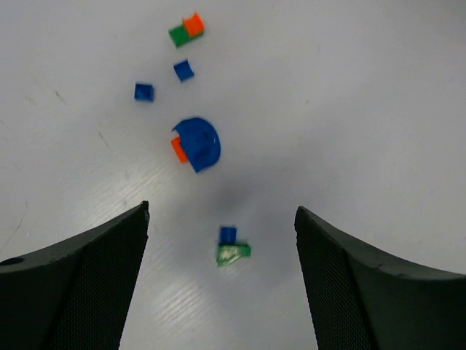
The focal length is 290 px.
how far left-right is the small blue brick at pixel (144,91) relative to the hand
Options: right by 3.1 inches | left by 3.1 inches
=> left by 3.1 inches
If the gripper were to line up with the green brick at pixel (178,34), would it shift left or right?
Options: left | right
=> left
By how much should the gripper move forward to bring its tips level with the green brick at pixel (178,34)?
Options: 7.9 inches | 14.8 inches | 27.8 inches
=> 7.9 inches
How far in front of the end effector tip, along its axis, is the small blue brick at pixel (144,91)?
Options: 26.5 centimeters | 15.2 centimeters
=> 15.2 centimeters
